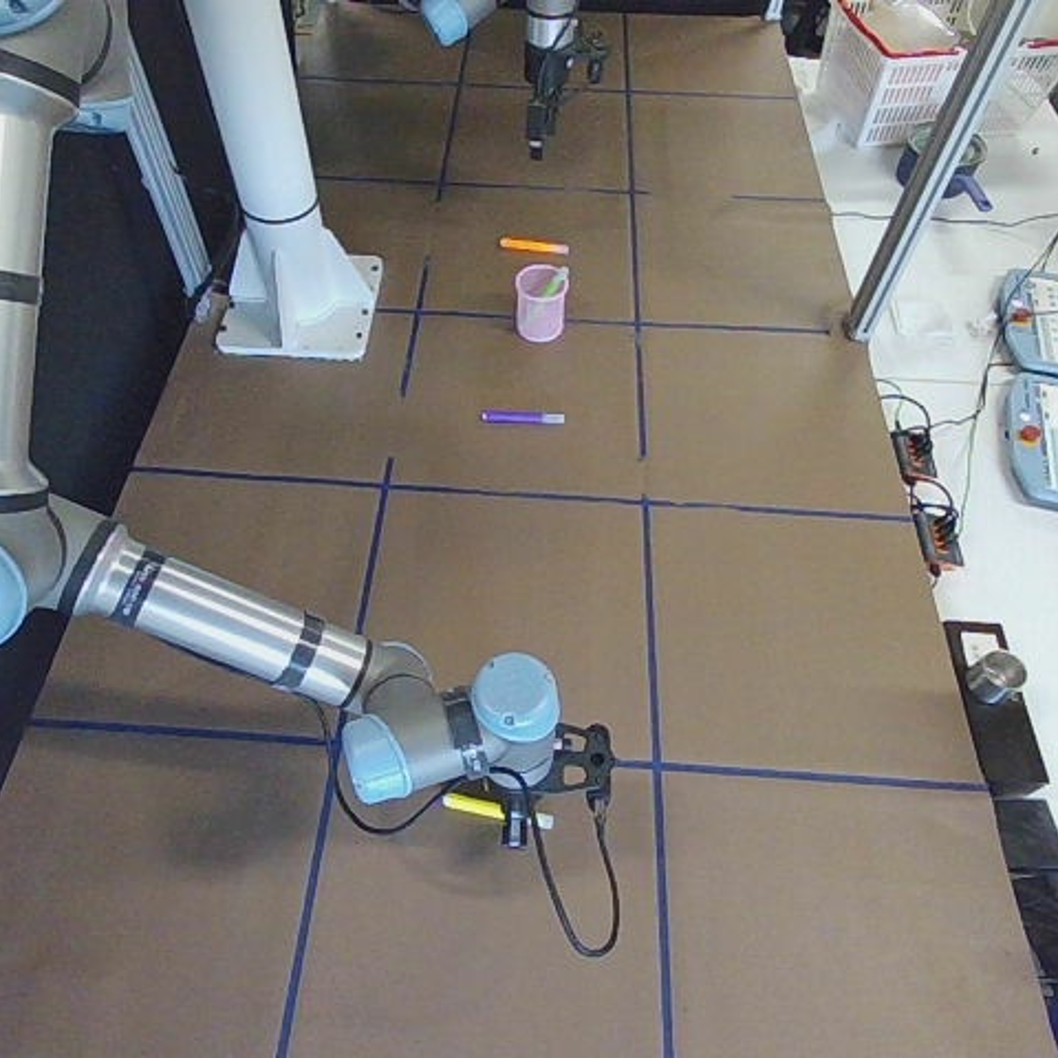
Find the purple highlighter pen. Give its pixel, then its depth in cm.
(508, 417), 133.1 cm
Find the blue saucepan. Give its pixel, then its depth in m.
(968, 184), 1.751 m
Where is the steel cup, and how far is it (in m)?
(995, 677), 1.083 m
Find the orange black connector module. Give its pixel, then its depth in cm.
(913, 448), 138.5 cm
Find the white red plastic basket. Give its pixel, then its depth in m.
(887, 71), 1.814 m
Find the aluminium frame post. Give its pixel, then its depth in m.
(920, 217), 1.232 m
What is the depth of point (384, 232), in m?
1.619
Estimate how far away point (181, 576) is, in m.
0.761
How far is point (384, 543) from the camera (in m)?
1.195
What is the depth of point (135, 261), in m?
1.418
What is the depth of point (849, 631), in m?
1.114
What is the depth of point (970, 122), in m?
1.104
